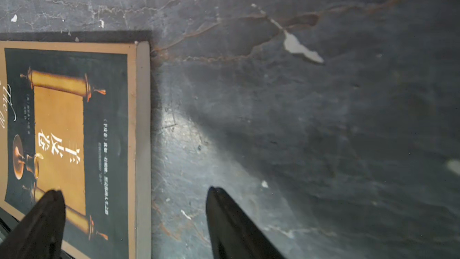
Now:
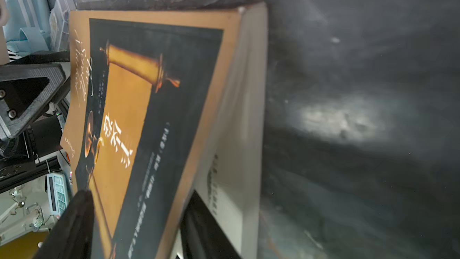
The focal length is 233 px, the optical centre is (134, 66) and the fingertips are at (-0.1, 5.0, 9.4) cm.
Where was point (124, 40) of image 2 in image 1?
[49, 65]
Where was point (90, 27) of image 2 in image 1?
[6, 56]
